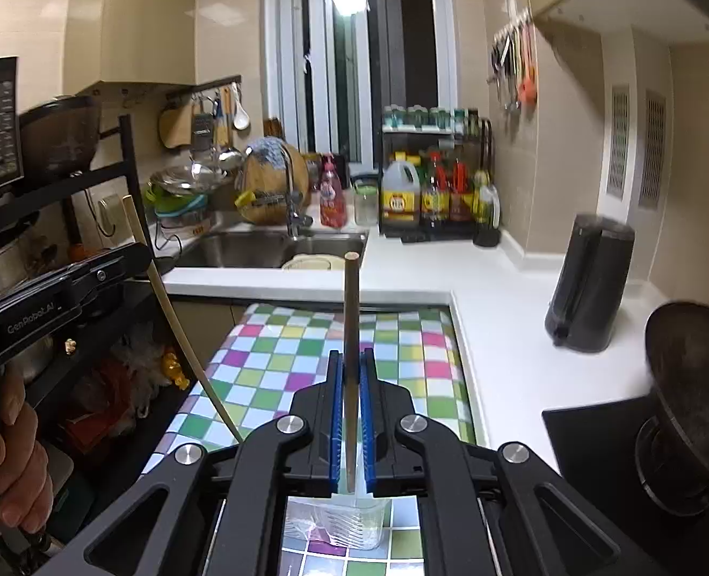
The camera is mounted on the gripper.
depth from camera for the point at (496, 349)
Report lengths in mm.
about 568 mm

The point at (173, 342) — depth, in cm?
about 95.3 cm

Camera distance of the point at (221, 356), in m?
about 0.645 m

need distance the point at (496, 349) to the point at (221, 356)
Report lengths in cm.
about 55.2 cm

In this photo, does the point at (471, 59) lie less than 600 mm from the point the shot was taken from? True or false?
false

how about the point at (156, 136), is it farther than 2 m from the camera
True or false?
false

